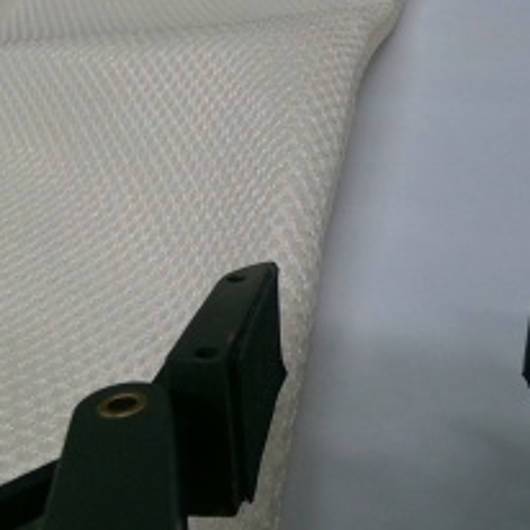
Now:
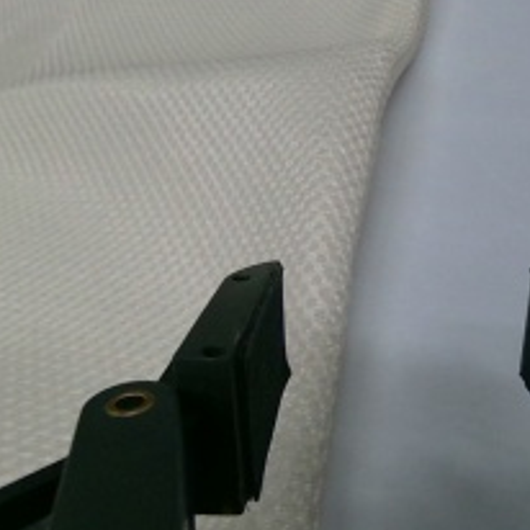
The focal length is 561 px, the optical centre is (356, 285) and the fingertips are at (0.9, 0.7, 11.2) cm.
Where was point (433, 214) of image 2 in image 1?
[411, 191]
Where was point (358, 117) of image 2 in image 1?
[332, 85]
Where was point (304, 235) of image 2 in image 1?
[271, 209]
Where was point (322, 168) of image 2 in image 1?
[292, 138]
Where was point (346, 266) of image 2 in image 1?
[315, 241]
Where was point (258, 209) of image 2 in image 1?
[223, 182]
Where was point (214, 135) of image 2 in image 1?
[178, 104]
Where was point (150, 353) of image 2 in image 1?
[102, 335]
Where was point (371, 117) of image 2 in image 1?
[346, 86]
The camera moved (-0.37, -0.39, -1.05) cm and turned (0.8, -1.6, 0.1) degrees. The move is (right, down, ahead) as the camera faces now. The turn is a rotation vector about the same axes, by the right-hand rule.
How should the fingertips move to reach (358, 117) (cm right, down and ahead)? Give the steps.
Match in image 1: (332, 85)
Lens distortion: small
Without the rotation = (332, 85) rotated by (-0.8, 1.6, -0.1) degrees = (347, 94)
Parallax in y = 94 - 117 = -23 px
Pixels from centre = 94 - 285 = -191 px
Depth = (focal length * move down - pixels from centre * move ahead) / parallax = (561 * (-0.39) - (-191) * (-1.05)) / (-23) = (-218.79 - 200.55) / (-23) = -419.34 / (-23) = 18.2 cm
Right of the camera = (x - centre x) * depth / focal length = (358 - 356) * 18.2 / 561 = 0.1 cm
Down from the camera = (y - centre y) * depth / focal length = (117 - 285) * 18.2 / 561 = -5.5 cm
From the fingertips = (right, down, depth) - fingertips = (0.1, -5.5, 18.2) - (0.9, 0.7, 11.2) = (-0.8, -6.2, 7.0) cm
Between the fingers? no
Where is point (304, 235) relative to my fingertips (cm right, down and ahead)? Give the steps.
Match in image 1: (271, 209)
Lens distortion: small
Without the rotation = (271, 209) rotated by (-0.8, 1.6, -0.1) degrees = (287, 217)
Parallax in y = 217 - 235 = -18 px
Pixels from centre = 217 - 285 = -68 px
Depth = (focal length * move down - pixels from centre * move ahead) / parallax = (561 * (-0.39) - (-68) * (-1.05)) / (-18) = (-218.79 - 71.4) / (-18) = -290.19 / (-18) = 16.1 cm
Right of the camera = (x - centre x) * depth / focal length = (304 - 356) * 16.1 / 561 = -1.5 cm
Down from the camera = (y - centre y) * depth / focal length = (235 - 285) * 16.1 / 561 = -1.4 cm
From the fingertips = (right, down, depth) - fingertips = (-1.5, -1.4, 16.1) - (0.9, 0.7, 11.2) = (-2.4, -2.1, 4.9) cm
Between the fingers? no
